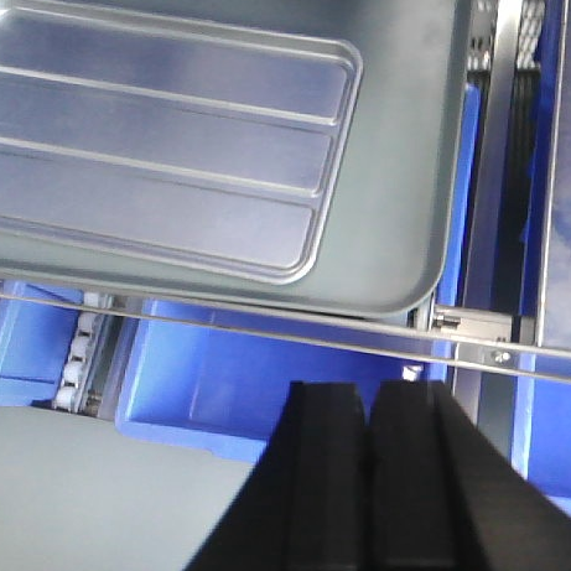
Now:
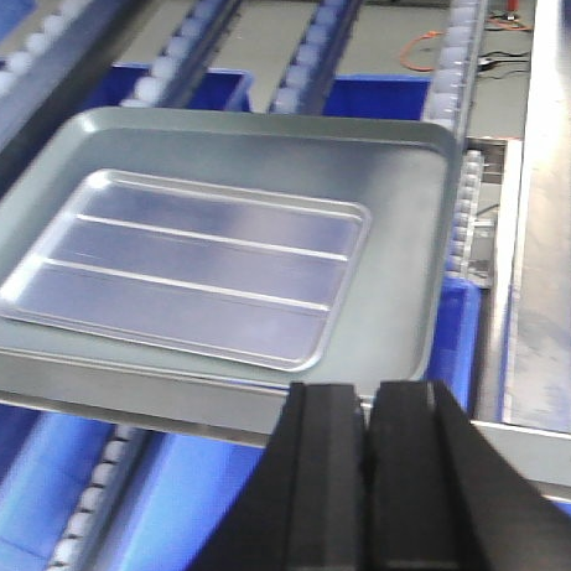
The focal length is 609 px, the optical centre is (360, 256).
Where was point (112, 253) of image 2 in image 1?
[32, 119]
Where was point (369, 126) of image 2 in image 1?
out of view
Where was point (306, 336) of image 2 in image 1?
[295, 233]
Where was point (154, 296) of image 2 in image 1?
[96, 181]
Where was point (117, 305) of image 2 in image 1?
[52, 195]
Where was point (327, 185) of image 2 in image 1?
[301, 9]
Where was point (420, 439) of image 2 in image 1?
on the gripper
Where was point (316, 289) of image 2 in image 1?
[300, 167]
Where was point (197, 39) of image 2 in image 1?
out of view
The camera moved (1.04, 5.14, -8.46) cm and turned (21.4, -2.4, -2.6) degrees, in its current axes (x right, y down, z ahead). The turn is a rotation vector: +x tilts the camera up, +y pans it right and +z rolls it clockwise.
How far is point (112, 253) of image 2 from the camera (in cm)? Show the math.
Same point in image 1: (32, 119)
Lens distortion: small
Without the rotation = (32, 119) rotated by (-21.4, 2.4, 2.6) degrees = (71, 336)
Disparity in y = 336 - 253 = 83 px
Pixels from centre = 336 - 256 = 80 px
Depth = (focal length * move down - pixels from centre * move ahead) / disparity = (609 * 5.14 - 80 * (-8.46)) / 83 = (3130.26 - (-676.8)) / 83 = 3807.06 / 83 = 45.9 cm
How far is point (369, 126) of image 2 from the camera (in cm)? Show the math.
Same point in image 1: out of view, so can't triangulate
Estimated depth ≈ 49.9 cm
